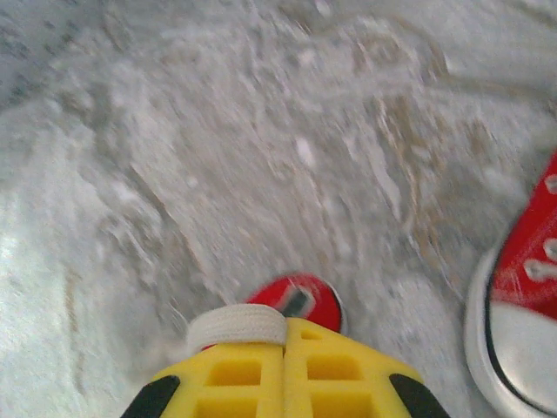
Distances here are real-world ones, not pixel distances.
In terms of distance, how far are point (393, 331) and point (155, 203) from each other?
245mm

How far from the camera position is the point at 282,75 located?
0.35 metres

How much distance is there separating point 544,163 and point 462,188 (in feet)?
0.19

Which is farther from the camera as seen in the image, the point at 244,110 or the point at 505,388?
the point at 244,110

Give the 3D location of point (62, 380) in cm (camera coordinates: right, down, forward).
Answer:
(-19.1, 15.0, 29.6)

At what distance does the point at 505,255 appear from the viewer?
0.20m

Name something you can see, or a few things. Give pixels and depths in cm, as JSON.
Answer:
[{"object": "dark label", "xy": [301, 301], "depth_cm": 19.0}]

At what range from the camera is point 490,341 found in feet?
0.58

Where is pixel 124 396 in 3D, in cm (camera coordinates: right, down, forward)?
(-12.5, 15.2, 27.2)

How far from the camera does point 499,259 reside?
197mm

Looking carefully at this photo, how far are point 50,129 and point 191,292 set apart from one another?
1.054 feet

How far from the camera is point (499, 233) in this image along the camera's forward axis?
0.759ft

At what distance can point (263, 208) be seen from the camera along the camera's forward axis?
29.7 centimetres

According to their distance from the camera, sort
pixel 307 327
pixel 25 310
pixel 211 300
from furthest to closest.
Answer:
pixel 25 310 → pixel 211 300 → pixel 307 327

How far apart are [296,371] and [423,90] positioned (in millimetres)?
288

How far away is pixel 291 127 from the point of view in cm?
31.9

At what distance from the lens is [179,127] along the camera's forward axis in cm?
36.6

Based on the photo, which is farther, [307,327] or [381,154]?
[381,154]
